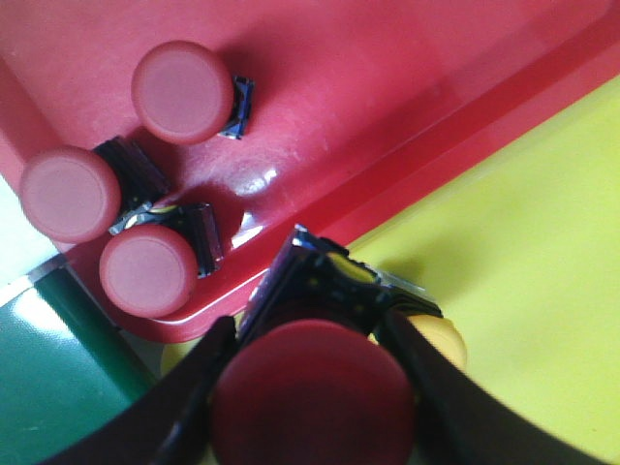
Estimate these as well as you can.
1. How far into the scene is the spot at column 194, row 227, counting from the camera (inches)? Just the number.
9.0
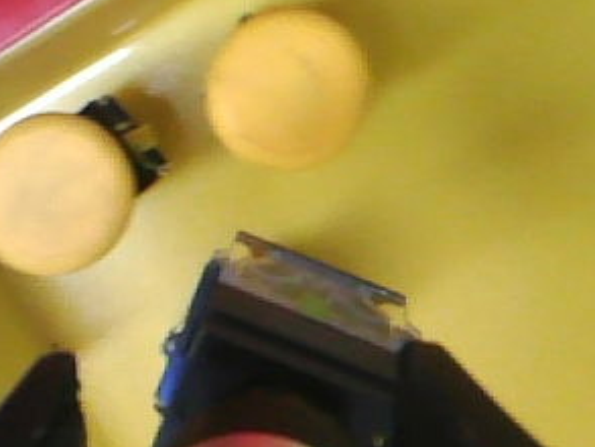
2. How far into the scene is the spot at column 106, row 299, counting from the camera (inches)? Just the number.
12.1
